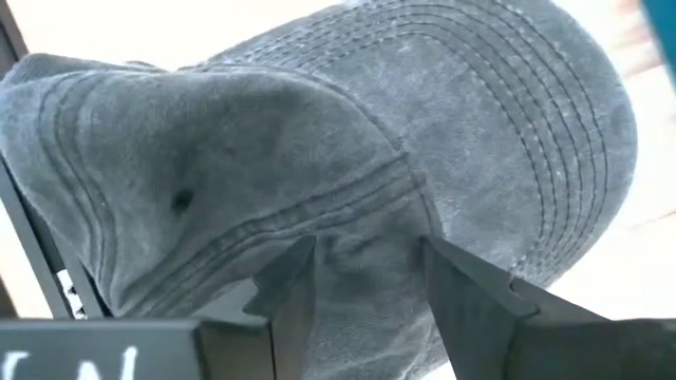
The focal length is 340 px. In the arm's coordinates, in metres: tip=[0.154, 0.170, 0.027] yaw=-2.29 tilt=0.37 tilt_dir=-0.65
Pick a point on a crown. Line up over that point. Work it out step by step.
Crown: pixel (369, 248)
Going straight down, the gripper lands at: (372, 252)
Error right in the image: about -0.001 m
Error up in the image: about 0.002 m
Image right, in the arm's axes = (cos(yaw), sin(yaw)) = (cos(-2.29), sin(-2.29)) = (-0.659, -0.752)
Image up, in the arm's axes = (-sin(yaw), cos(yaw)) = (0.752, -0.659)
Move = error right * image right + error up * image up = -0.001 * (-0.659, -0.752) + 0.002 * (0.752, -0.659) = (0.002, -0.001) m
Goal = tip + move = (0.154, 0.170) + (0.002, -0.001) = (0.156, 0.169) m
Distance to move = sqrt(0.002^2 + (-0.001)^2) = 0.002 m
Lined up to begin with (within 0.02 m)? 0.002 < 0.02, so yes
